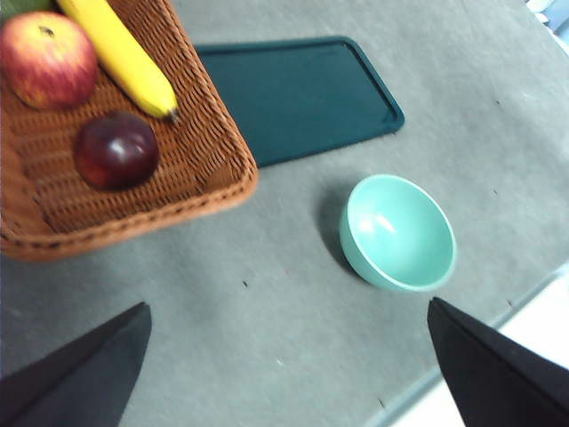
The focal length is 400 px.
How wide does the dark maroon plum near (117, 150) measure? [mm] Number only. 63
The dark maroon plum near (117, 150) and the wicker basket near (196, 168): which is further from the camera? wicker basket
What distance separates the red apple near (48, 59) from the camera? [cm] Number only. 30.4
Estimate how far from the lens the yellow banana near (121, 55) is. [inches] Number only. 14.2
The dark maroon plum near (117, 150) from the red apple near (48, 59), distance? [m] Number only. 0.089
